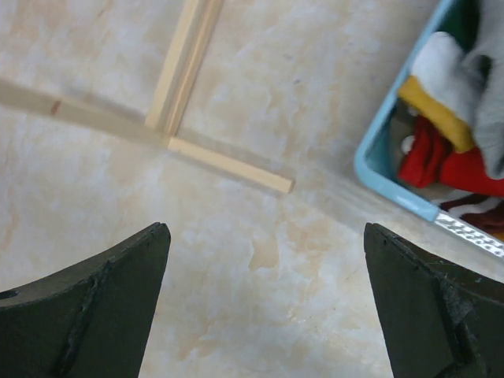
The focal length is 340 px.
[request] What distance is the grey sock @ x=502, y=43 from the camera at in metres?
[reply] roughly 0.186 metres
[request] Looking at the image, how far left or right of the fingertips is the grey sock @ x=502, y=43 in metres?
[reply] 0.130 metres right
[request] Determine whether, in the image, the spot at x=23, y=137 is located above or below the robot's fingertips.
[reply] above
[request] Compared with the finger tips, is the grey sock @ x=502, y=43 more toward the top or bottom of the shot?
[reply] top
